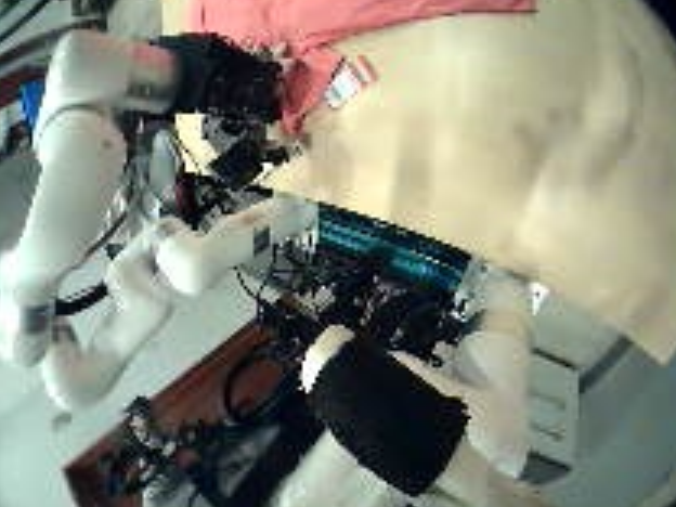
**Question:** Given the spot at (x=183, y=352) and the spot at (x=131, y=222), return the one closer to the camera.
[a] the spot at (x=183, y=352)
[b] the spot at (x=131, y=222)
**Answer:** [b]

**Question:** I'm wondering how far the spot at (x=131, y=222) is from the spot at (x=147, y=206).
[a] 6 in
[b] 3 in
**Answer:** [a]

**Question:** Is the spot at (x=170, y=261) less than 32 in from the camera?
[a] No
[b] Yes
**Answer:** [b]

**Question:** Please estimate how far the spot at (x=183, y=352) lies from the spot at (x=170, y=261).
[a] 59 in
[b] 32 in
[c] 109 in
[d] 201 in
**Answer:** [a]

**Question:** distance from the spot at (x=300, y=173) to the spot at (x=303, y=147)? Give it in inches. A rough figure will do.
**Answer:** 2 in

